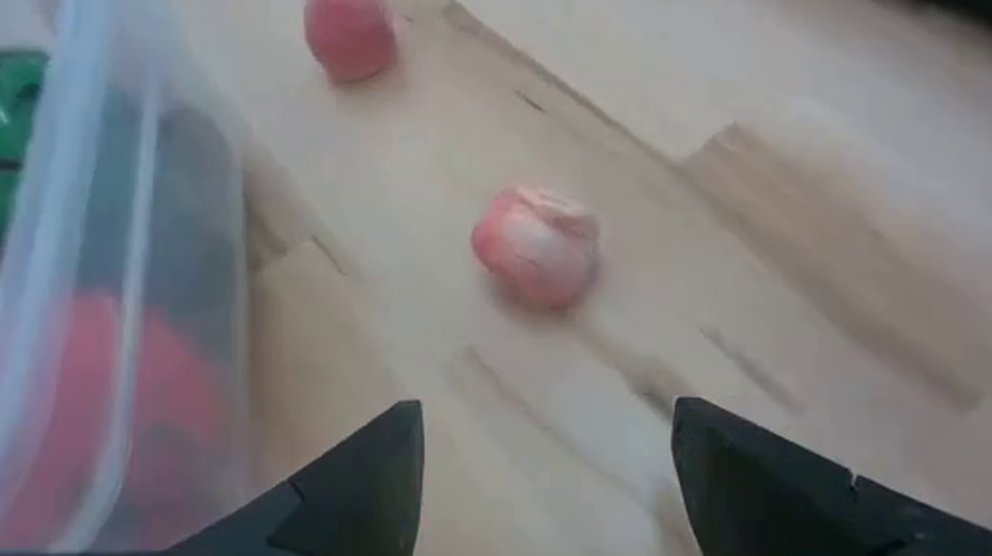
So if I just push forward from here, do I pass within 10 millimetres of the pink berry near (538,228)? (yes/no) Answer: No
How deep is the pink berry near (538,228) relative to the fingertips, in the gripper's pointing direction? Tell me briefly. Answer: Approx. 48 millimetres.
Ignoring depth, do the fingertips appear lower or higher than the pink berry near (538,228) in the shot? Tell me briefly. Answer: The fingertips are lower in the shot.
